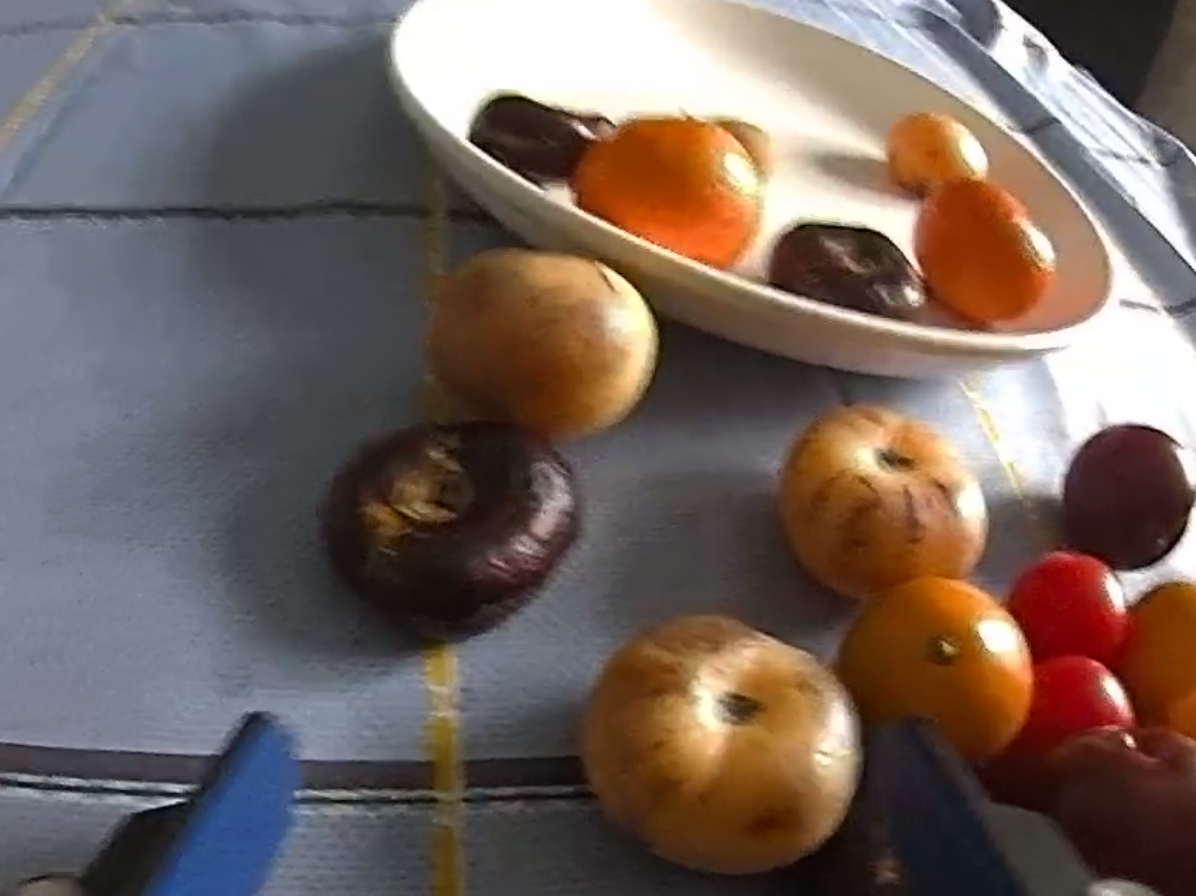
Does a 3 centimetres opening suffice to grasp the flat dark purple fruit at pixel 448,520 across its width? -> No
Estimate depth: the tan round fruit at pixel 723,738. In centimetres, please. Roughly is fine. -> 13 centimetres, roughly.
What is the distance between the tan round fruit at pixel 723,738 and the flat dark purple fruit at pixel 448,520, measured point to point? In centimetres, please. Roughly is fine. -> 6 centimetres
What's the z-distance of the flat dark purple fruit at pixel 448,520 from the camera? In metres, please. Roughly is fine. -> The camera is 0.15 metres from the flat dark purple fruit at pixel 448,520.
